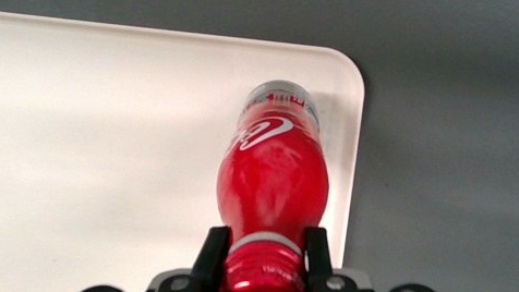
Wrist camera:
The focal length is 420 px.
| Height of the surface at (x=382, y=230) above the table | 0.0 centimetres. |
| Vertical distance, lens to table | 33.7 centimetres. |
